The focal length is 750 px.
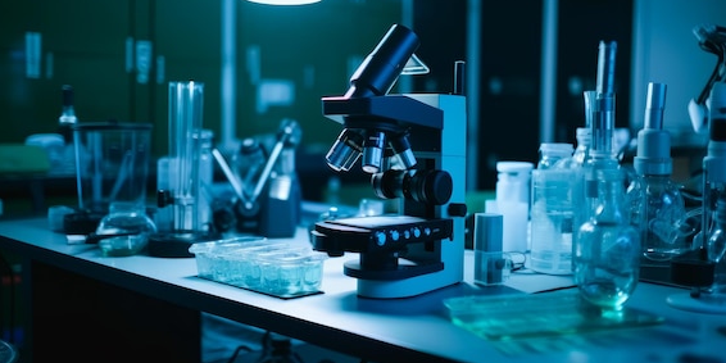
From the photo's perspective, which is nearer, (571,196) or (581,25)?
(571,196)

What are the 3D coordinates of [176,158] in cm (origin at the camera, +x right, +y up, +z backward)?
(-42, 5, -167)

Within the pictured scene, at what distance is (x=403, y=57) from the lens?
1.18 m

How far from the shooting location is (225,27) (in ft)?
15.4

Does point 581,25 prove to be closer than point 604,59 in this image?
No

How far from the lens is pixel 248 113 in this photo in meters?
4.88

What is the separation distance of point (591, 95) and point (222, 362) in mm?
1198

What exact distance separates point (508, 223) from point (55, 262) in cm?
92

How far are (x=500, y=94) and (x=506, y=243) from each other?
4015 millimetres

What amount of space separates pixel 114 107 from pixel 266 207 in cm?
269

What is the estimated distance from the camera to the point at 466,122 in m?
1.27

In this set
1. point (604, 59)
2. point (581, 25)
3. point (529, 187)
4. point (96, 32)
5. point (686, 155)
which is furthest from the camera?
point (581, 25)

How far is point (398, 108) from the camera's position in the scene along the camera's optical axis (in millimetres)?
1105

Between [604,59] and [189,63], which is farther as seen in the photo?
[189,63]

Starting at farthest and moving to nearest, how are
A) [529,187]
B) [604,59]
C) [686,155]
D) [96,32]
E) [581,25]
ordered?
1. [581,25]
2. [96,32]
3. [686,155]
4. [529,187]
5. [604,59]

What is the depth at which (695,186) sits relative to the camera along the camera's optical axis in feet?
6.53

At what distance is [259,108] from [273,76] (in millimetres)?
251

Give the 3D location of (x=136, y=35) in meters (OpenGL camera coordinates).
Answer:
(-1.28, 0.82, -4.24)

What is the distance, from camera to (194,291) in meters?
1.19

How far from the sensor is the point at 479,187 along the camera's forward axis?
5606mm

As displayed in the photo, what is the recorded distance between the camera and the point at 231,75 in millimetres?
4747

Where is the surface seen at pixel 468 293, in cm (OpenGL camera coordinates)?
(17, -18, -118)

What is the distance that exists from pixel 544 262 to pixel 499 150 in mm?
4180
